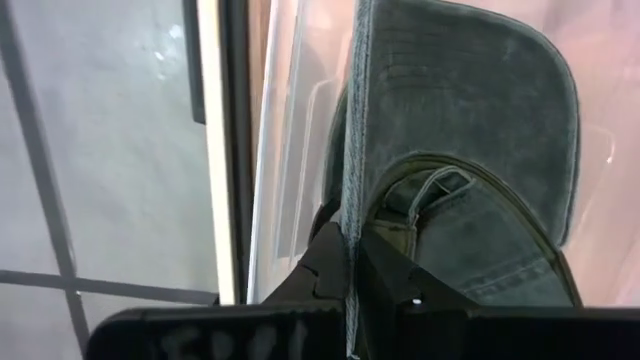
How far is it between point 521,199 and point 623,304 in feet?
0.826

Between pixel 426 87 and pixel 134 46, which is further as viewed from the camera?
pixel 134 46

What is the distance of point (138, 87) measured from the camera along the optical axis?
1.151 m

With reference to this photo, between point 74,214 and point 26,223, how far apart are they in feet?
0.799

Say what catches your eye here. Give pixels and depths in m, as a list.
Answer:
- hat (471,150): 0.180 m

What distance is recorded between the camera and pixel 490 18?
6.43 inches

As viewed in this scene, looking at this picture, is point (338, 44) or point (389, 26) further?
point (338, 44)

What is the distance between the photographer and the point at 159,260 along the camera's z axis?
4.540 ft

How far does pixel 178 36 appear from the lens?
1082 millimetres

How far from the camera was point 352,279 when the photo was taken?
93mm

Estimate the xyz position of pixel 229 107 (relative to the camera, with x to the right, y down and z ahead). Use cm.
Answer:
(-8.0, -6.4, 27.6)

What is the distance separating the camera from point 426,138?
171 millimetres

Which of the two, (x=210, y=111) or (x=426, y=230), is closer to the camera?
(x=426, y=230)

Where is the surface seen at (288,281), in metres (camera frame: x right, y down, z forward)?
(-0.007, 0.021, 0.068)

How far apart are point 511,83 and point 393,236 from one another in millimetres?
108

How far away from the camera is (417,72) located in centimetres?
16.5

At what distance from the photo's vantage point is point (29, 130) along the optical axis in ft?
4.083

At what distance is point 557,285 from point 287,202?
21.5 centimetres
